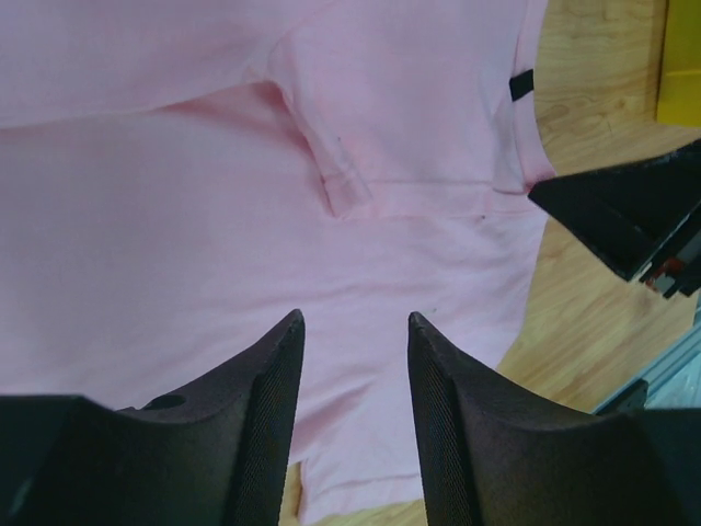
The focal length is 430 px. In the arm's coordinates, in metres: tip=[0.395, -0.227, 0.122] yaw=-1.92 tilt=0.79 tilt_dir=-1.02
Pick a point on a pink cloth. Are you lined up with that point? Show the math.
Pink cloth: pixel (191, 145)
Spot straight below the gripper: (253, 257)
Error right in the picture: about -0.028 m
Error up in the picture: about 0.060 m
Picture right, in the arm's axes = (cos(yaw), sin(yaw)) = (cos(-1.92), sin(-1.92)) = (-0.342, -0.940)
Picture up, in the arm's axes = (-sin(yaw), cos(yaw)) = (0.940, -0.342)
Move = error right * picture right + error up * picture up = -0.028 * (-0.342, -0.940) + 0.060 * (0.940, -0.342) = (0.066, 0.006) m
Goal = tip + move = (0.395, -0.227) + (0.066, 0.006) = (0.461, -0.221) m
Length of the move = sqrt(0.066^2 + 0.006^2) = 0.066 m
Lined up (within 0.02 m)? 0.066 >= 0.02, so no
